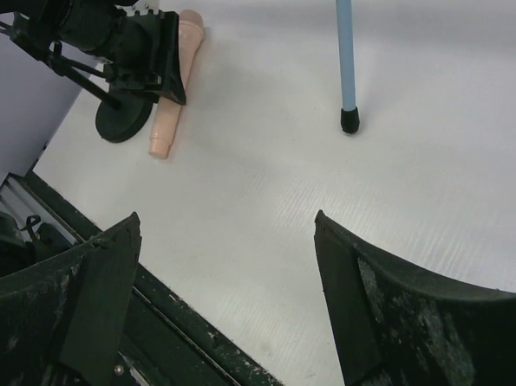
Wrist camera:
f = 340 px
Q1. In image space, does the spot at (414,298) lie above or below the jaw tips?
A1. below

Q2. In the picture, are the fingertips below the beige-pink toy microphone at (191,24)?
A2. yep

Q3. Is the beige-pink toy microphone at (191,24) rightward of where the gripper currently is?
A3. nope

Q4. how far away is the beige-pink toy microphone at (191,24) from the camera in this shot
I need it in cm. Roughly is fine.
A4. 50 centimeters

